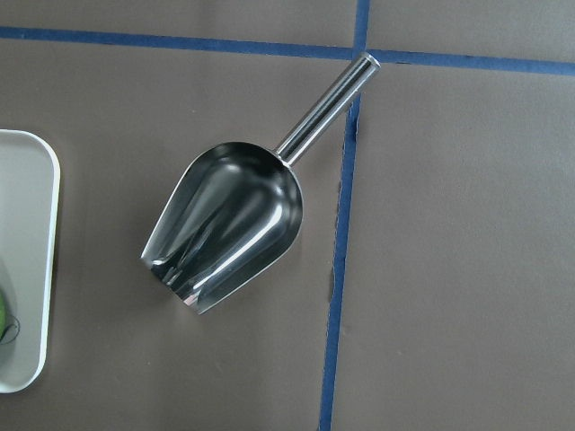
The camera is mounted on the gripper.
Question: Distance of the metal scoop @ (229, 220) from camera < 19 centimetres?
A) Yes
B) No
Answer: B

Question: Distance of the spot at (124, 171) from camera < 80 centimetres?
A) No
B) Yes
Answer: B

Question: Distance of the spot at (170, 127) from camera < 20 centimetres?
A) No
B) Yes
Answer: A

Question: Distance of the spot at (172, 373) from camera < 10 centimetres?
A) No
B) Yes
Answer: A

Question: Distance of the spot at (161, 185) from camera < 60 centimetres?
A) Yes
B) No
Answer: A

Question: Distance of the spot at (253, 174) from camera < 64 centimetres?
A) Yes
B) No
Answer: A

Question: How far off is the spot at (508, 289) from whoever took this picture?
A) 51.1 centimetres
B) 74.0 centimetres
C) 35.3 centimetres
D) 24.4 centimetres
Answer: C

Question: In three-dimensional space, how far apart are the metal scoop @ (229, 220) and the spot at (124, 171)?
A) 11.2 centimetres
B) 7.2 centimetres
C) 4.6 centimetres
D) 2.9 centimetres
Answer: A

